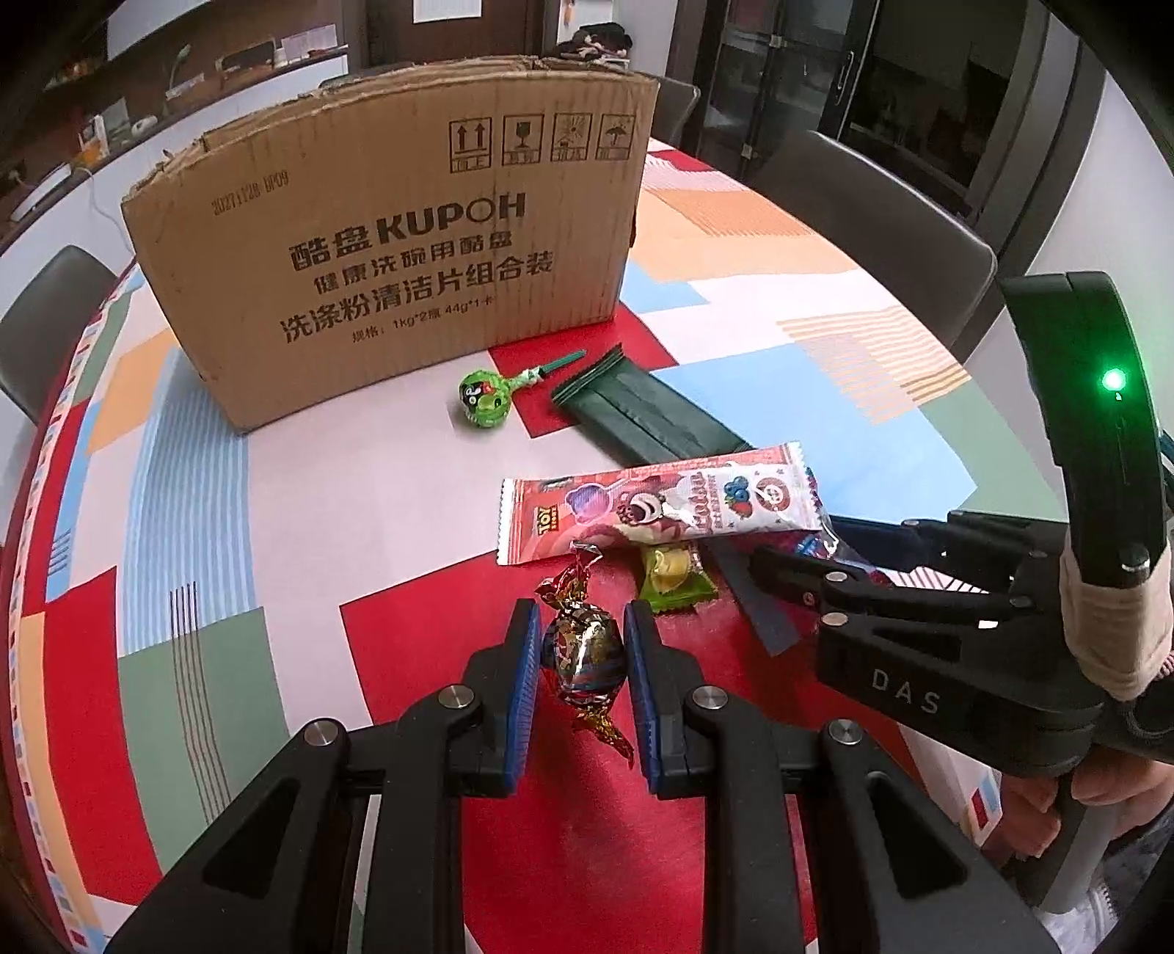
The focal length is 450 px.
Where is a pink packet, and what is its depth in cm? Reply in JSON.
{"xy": [752, 492], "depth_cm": 16.0}
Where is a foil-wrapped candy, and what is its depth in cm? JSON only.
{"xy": [585, 657], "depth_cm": 10.6}
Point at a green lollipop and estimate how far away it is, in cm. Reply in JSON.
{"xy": [486, 392], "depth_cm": 19.3}
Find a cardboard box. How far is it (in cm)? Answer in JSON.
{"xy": [348, 236], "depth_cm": 14.2}
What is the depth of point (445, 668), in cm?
15.2
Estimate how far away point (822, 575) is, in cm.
13.4
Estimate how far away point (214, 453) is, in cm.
18.9
